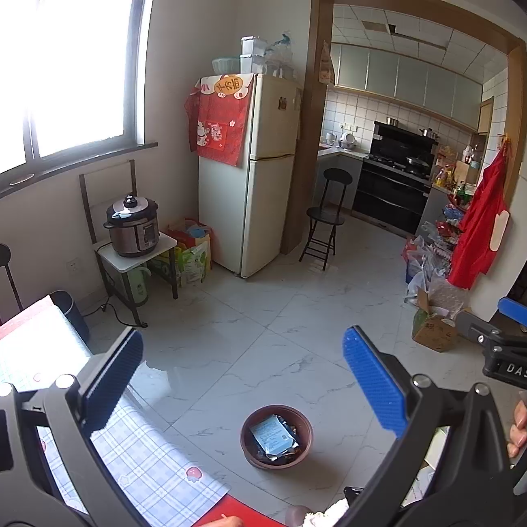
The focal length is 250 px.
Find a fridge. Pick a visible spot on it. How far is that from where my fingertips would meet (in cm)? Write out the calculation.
Where the fingertips would meet: pixel (243, 325), depth ≈ 13.1 cm
Fridge: pixel (252, 178), depth ≈ 138.1 cm
Forward = object depth − fingertip depth = 138.1 − 13.1 = 125.0 cm
Right of the fingertips ≈ 4.7 cm
Down from the fingertips ≈ -50.1 cm
Straight-line distance = √(forward² + right² + down²) = √(125.0² + 4.7² + (-50.1)²) = 134.7 cm
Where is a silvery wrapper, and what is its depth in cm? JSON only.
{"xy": [271, 435], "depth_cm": 72.2}
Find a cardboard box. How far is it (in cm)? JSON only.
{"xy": [434, 328], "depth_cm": 124.3}
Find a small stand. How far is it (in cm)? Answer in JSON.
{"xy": [139, 261], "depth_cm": 119.6}
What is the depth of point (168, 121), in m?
1.384
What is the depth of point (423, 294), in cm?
138.4
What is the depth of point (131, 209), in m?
1.110
